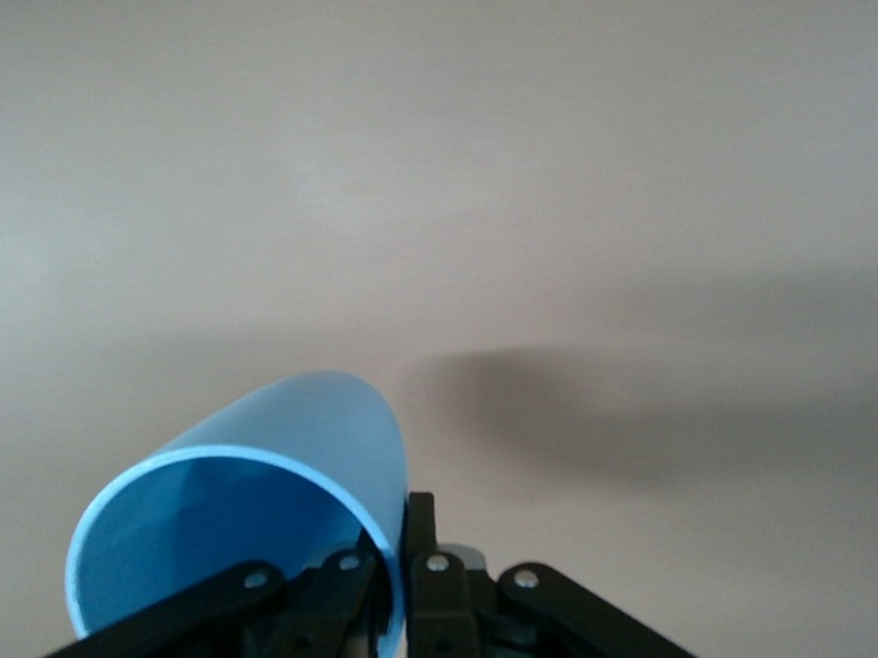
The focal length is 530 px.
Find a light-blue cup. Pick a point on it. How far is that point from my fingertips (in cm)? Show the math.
Where the fingertips would meet: pixel (407, 524), depth ≈ 16.4 cm
Light-blue cup: pixel (276, 480), depth ≈ 21.3 cm
Ahead = object depth - fingertip depth = 21.3 - 16.4 = 4.9 cm
Right of the fingertips ≈ -5.6 cm
Down from the fingertips ≈ 0.0 cm
Straight-line distance = sqrt(ahead^2 + right^2 + down^2) = sqrt(4.9^2 + (-5.6)^2 + 0.0^2) = 7.4 cm
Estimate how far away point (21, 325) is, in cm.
37.1
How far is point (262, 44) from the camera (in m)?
0.292
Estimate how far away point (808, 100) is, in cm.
23.9
